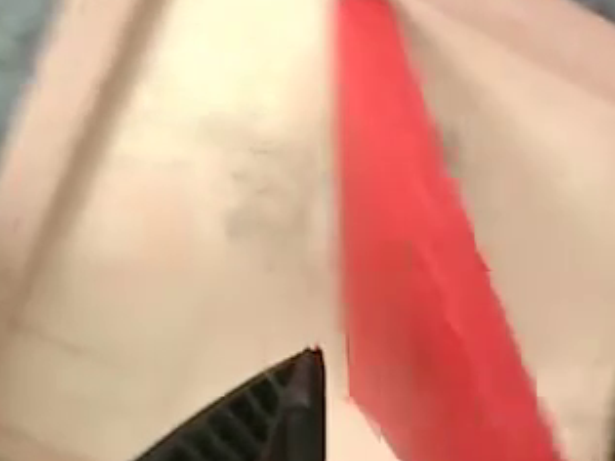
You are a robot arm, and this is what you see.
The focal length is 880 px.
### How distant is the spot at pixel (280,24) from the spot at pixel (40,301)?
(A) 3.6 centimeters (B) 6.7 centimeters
(B) 6.7 centimeters

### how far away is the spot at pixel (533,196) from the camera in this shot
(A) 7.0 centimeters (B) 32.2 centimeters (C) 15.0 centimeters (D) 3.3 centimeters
(C) 15.0 centimeters

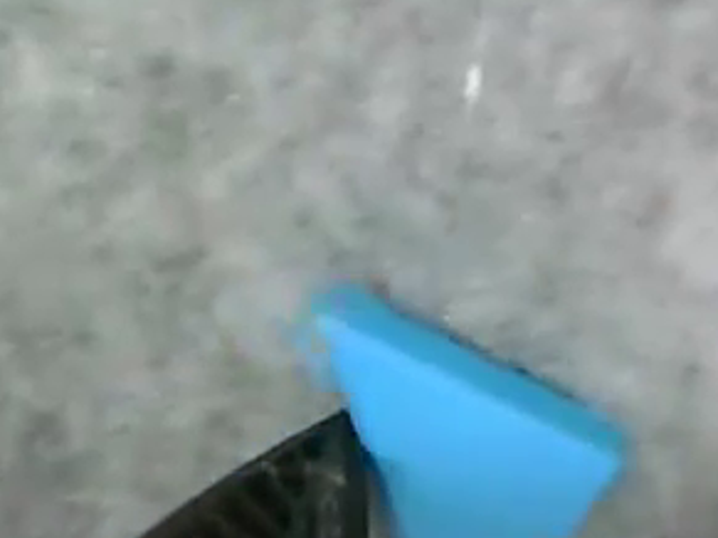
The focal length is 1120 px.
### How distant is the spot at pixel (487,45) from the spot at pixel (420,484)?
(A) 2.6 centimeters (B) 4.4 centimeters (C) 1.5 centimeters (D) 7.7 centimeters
(B) 4.4 centimeters

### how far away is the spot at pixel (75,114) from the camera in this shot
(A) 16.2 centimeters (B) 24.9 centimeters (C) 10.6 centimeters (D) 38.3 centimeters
(C) 10.6 centimeters

